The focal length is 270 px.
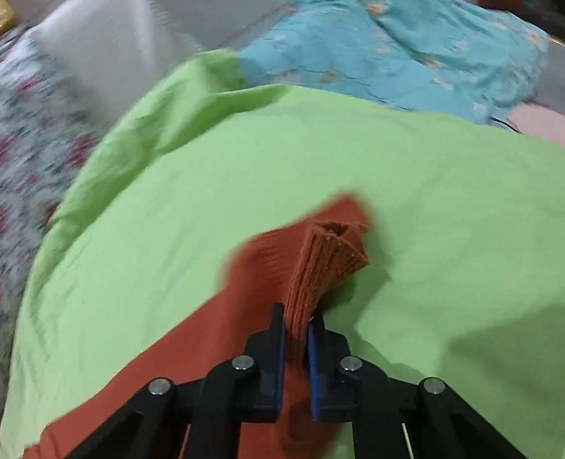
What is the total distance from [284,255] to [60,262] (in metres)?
0.357

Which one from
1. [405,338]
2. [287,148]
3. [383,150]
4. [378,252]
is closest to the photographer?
[405,338]

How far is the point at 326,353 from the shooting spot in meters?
0.085

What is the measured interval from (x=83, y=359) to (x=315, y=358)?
27.8cm

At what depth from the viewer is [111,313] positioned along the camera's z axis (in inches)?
8.66

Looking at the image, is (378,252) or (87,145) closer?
(378,252)

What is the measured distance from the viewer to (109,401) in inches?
6.33

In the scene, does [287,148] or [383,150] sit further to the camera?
[287,148]

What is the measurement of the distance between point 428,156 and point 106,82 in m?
0.408

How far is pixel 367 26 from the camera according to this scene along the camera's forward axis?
0.577m

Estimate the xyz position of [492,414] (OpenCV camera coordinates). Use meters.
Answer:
(0.093, 0.081, 0.073)

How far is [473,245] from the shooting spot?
0.120 metres

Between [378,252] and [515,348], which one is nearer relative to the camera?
[515,348]

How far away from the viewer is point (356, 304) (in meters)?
0.135

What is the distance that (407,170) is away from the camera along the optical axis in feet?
0.546

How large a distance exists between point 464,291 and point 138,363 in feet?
0.721

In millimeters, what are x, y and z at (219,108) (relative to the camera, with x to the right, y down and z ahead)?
(-77, -146, 302)

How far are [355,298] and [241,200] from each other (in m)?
0.124

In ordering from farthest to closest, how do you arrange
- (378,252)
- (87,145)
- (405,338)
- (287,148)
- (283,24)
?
(283,24), (87,145), (287,148), (378,252), (405,338)

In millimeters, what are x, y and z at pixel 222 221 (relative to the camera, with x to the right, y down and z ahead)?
(-48, -7, 215)

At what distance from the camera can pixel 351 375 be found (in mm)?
71

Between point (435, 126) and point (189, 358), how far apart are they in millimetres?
242

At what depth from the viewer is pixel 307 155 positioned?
216 mm
